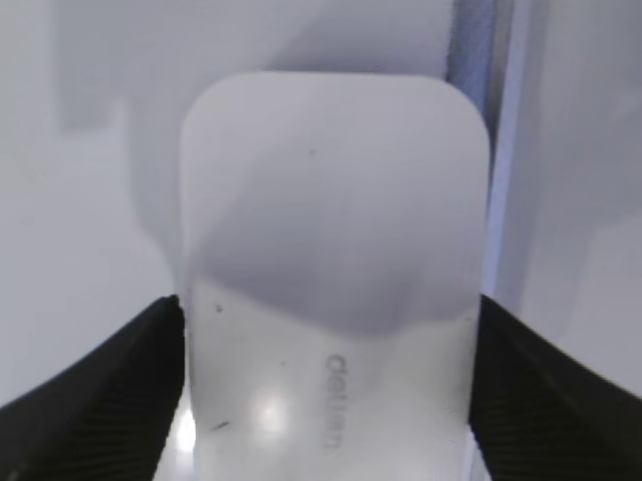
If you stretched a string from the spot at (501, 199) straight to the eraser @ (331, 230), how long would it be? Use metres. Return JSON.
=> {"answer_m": 0.060}
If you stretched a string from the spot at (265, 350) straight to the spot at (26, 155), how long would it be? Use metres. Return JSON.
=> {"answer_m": 0.077}
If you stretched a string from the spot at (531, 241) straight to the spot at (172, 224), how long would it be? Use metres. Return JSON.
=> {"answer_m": 0.101}
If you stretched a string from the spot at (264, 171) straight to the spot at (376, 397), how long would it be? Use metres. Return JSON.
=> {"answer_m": 0.055}
